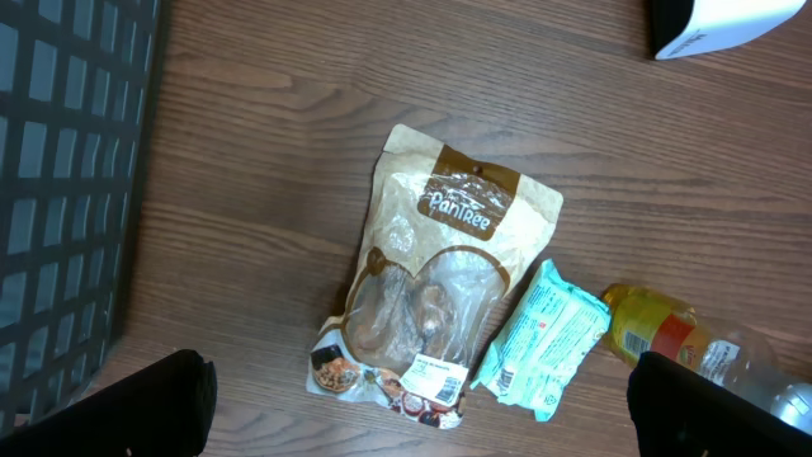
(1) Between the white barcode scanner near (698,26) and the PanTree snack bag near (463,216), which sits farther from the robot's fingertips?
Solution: The white barcode scanner.
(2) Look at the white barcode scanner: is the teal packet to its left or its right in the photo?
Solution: Left.
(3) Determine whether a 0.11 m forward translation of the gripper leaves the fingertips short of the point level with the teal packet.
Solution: Yes.
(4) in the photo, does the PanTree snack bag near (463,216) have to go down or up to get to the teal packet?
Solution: Down.
